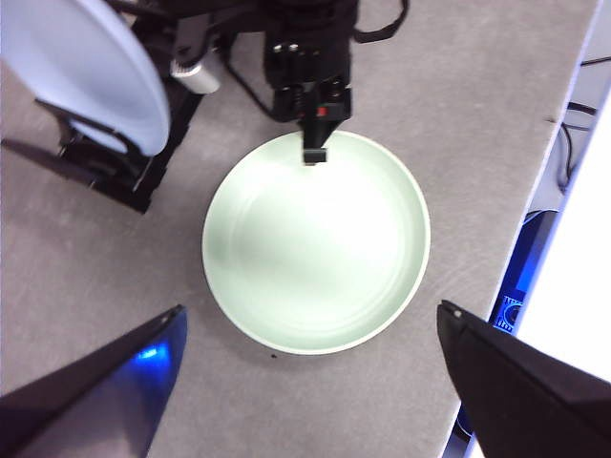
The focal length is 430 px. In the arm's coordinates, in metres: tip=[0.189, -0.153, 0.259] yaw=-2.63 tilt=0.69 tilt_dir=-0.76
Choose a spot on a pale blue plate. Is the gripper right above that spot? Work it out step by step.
Pale blue plate: at (81, 72)
Going straight down, the gripper lands at: (386, 346)
Offset right in the image ≈ -0.262 m
Offset up in the image ≈ 0.254 m
Image right, in the arm's axes = (cos(yaw), sin(yaw)) = (cos(-2.63), sin(-2.63)) = (-0.872, -0.490)
Image up, in the arm's axes = (-sin(yaw), cos(yaw)) = (0.490, -0.872)
Move = offset right * image right + offset up * image up = -0.262 * (-0.872, -0.490) + 0.254 * (0.490, -0.872) = (0.353, -0.093) m
Goal = tip + move = (0.189, -0.153) + (0.353, -0.093) = (0.542, -0.246) m
Distance to move = sqrt(0.353^2 + (-0.093)^2) = 0.365 m
Lined up (within 0.02 m)? 0.365 >= 0.02, so no
